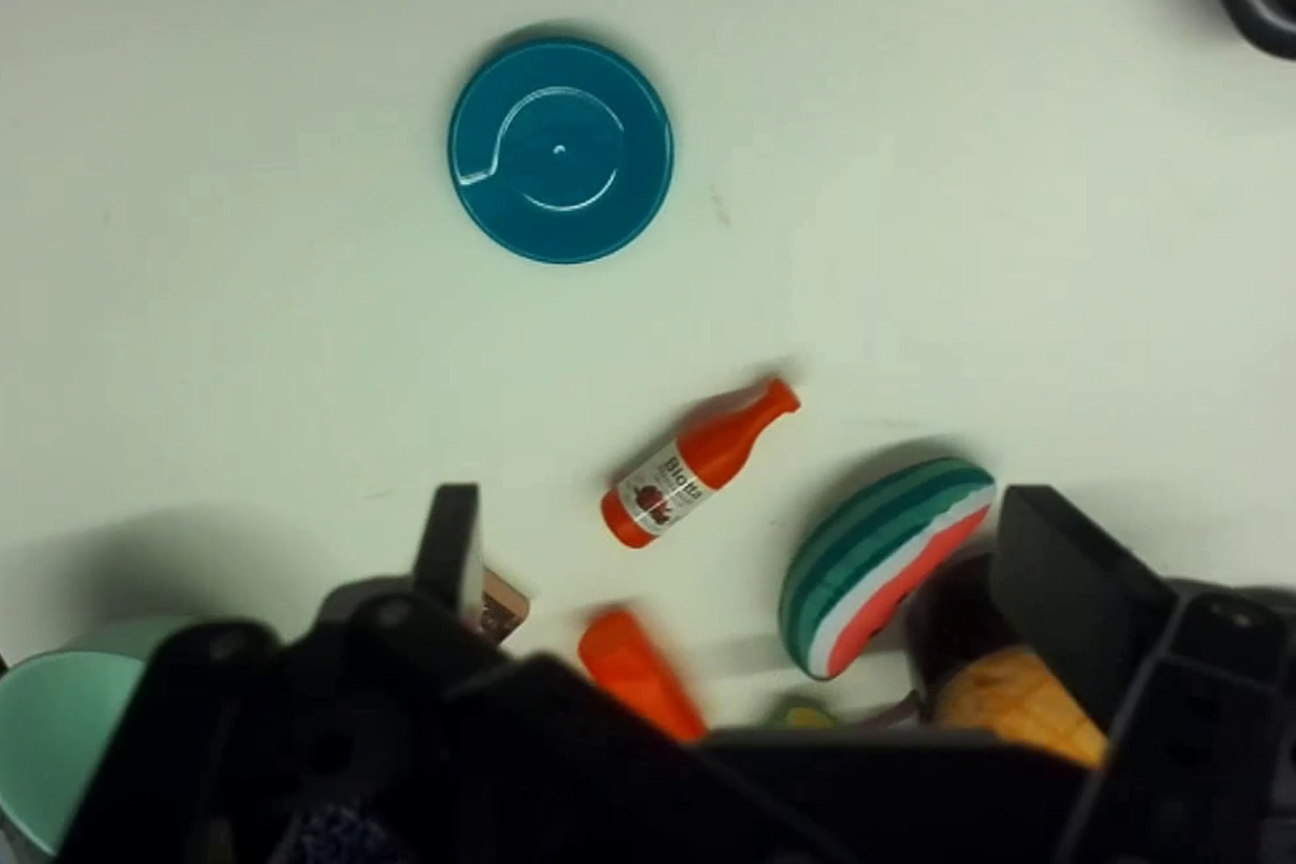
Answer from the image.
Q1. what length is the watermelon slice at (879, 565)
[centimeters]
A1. 12.6 centimeters.

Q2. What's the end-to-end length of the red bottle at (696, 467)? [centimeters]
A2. 11.0 centimeters.

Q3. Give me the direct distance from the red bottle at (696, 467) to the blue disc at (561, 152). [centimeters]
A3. 15.8 centimeters.

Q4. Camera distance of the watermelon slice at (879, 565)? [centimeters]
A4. 45.0 centimeters.

